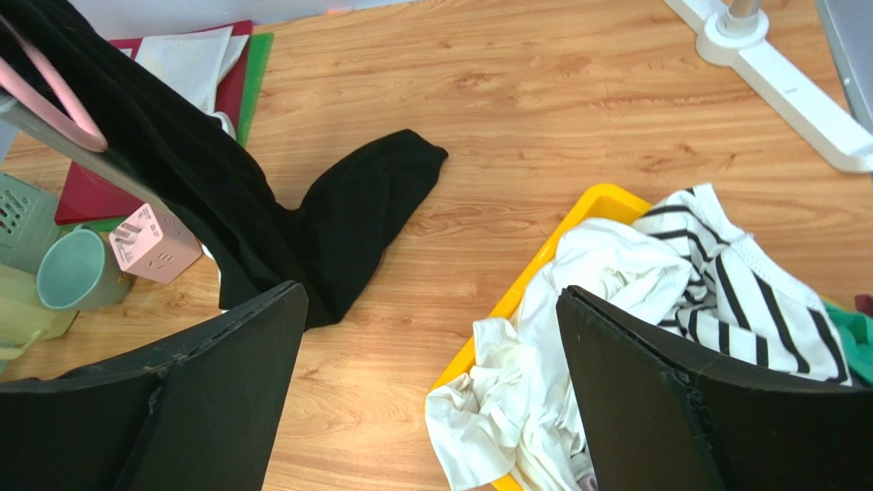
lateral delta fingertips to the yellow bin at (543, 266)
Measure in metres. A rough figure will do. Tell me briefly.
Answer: From here, 0.09 m right.
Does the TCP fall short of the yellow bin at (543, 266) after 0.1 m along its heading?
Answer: yep
